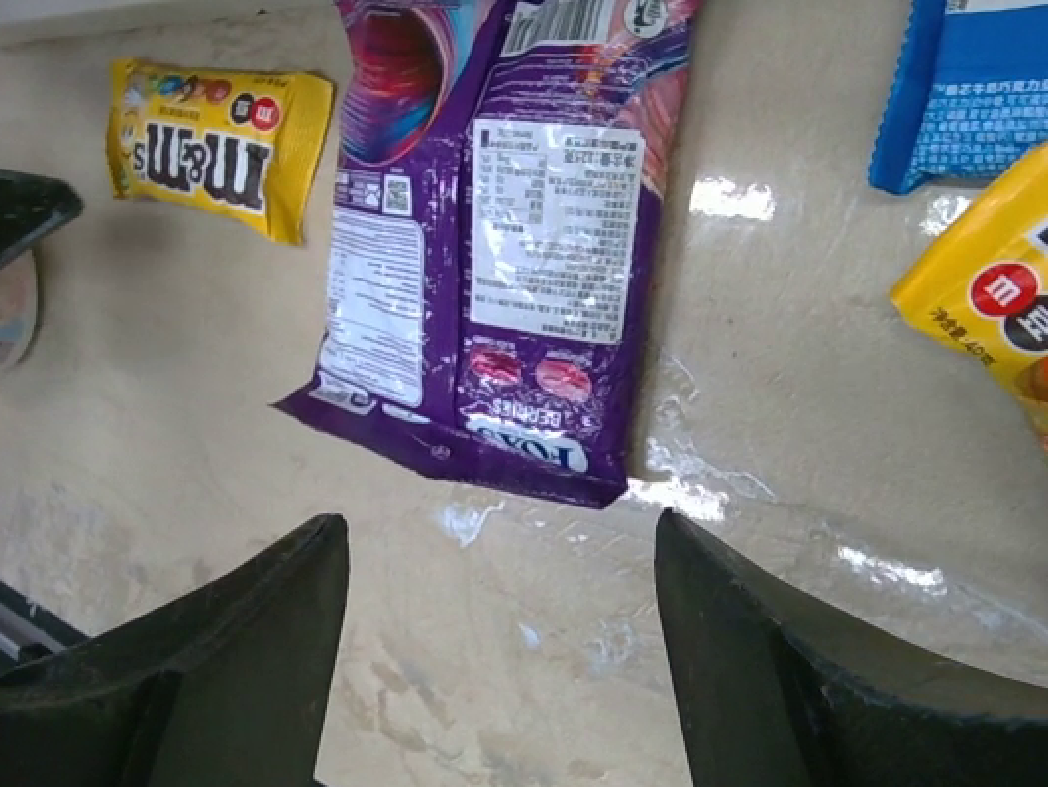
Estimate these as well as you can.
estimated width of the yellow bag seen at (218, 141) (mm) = 53
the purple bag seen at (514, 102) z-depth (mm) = 218
